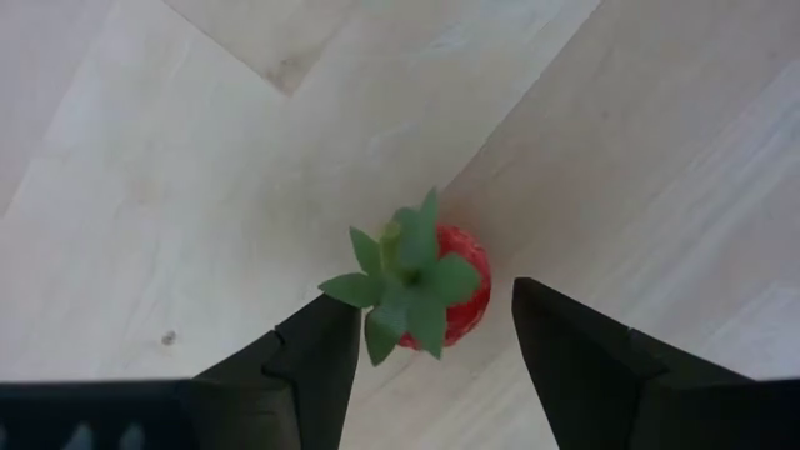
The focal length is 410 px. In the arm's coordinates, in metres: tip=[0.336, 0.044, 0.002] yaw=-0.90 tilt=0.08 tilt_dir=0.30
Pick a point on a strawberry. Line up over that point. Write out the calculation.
Strawberry: at (431, 285)
Where the gripper would land: (440, 299)
Offset right in the image ≈ -0.004 m
Offset up in the image ≈ 0.008 m
Image right, in the arm's axes = (cos(yaw), sin(yaw)) = (cos(-0.90), sin(-0.90)) = (0.622, -0.783)
Image up, in the arm's axes = (-sin(yaw), cos(yaw)) = (0.783, 0.622)
Move = offset right × image right + offset up × image up = -0.004 × (0.622, -0.783) + 0.008 × (0.783, 0.622) = (0.004, 0.008) m
Goal = tip + move = (0.336, 0.044) + (0.004, 0.008) = (0.340, 0.052) m
Distance to move = √(0.004² + 0.008²) = 0.009 m
Lined up before moving (within 0.02 m)? 0.009 < 0.02, so yes
